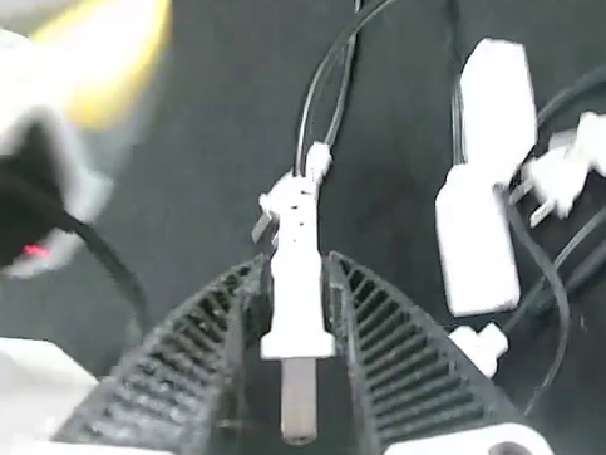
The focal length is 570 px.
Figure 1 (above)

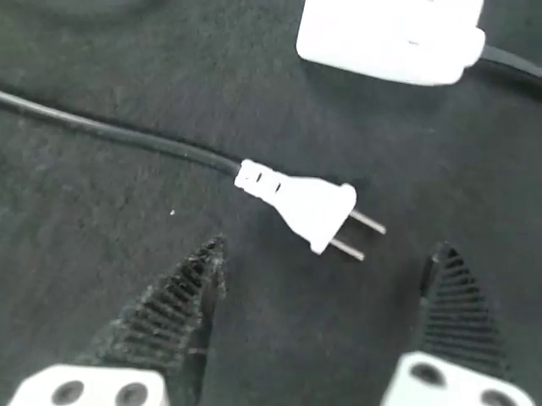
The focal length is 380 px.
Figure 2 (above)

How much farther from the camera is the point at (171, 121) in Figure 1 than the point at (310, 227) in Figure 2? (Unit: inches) 6.4
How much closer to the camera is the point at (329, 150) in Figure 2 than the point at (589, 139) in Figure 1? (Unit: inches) 3.7
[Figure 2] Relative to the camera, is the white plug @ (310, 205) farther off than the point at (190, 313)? yes
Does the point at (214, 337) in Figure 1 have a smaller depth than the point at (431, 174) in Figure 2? yes
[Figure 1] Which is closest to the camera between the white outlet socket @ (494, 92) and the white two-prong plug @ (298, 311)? white two-prong plug
